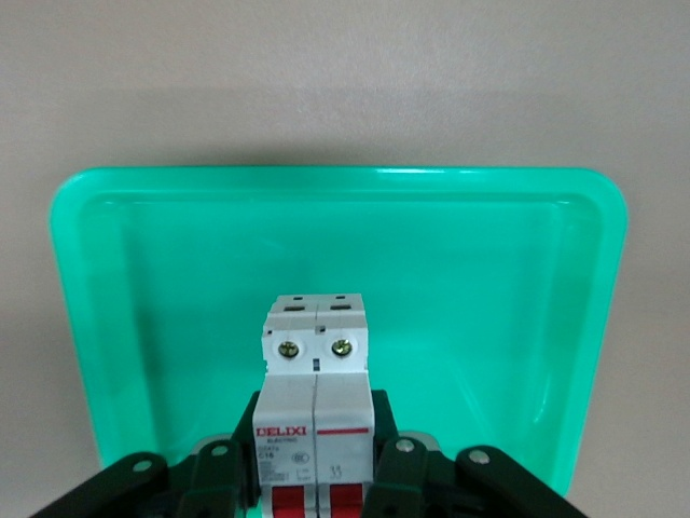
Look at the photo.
Is the surface at 354,272 nearer the camera than the circuit breaker at 316,426, or is it the reverse?

The circuit breaker at 316,426.

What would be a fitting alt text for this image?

A gripper holding a white circuit breaker above a green tray.

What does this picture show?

A black robotic gripper holds a white DELIXI circuit breaker with red switches over a green tray on a plain, light-coloured surface.

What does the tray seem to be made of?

Glossy plastic

